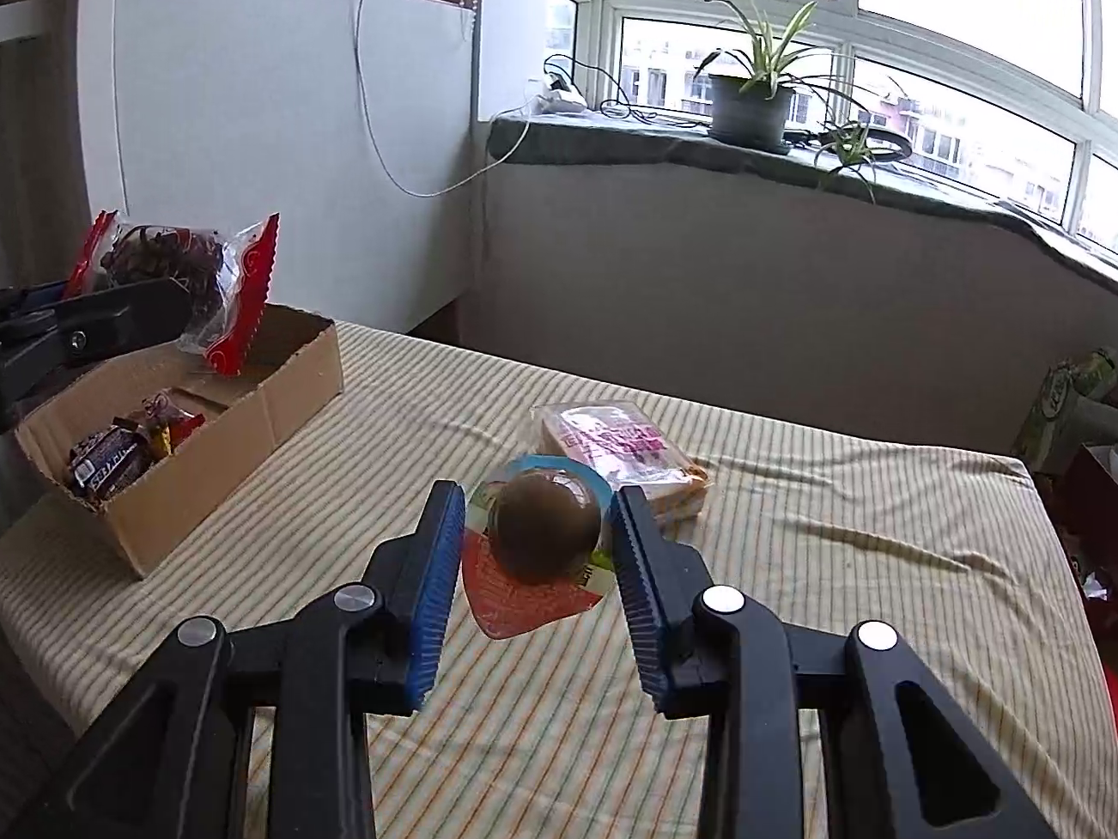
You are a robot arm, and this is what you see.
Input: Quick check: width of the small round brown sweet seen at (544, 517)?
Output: 1.0 in
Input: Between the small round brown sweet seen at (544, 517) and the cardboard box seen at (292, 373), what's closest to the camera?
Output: the small round brown sweet
